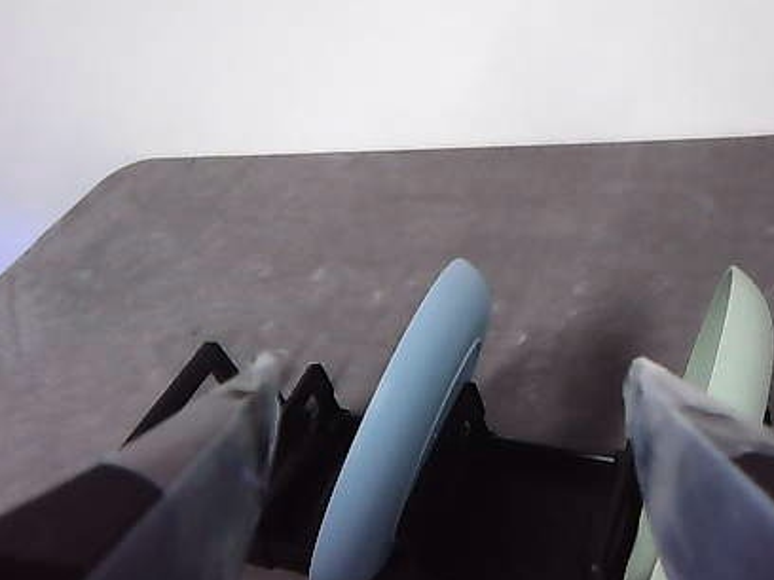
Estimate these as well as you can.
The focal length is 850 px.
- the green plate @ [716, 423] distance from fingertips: 1.6 in
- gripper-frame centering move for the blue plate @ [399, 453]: left: 1.0 in and down: 6.8 in
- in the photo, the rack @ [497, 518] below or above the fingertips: below
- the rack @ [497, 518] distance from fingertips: 16.8 in
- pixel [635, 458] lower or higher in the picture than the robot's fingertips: lower
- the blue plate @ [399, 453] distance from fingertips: 11.0 in
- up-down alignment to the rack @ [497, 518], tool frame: down: 11.4 in
